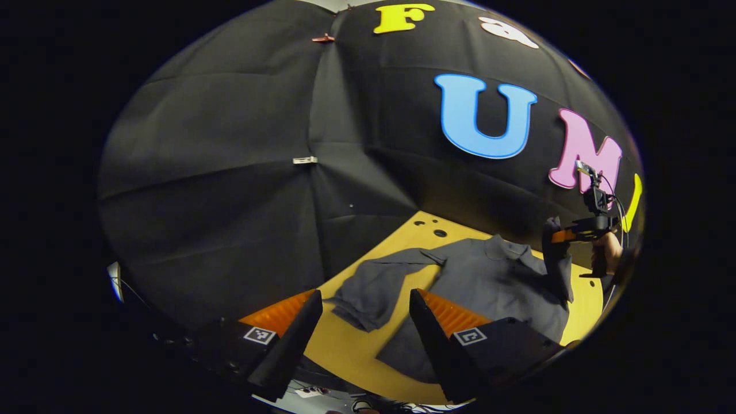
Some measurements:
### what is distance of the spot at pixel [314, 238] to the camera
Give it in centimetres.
77.2

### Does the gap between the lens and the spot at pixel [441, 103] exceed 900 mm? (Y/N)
N.

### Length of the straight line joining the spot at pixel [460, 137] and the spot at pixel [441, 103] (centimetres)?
14.2

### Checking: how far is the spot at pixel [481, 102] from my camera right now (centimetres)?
38.8

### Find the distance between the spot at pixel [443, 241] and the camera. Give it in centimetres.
60.7

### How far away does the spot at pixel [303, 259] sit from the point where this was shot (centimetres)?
75.4

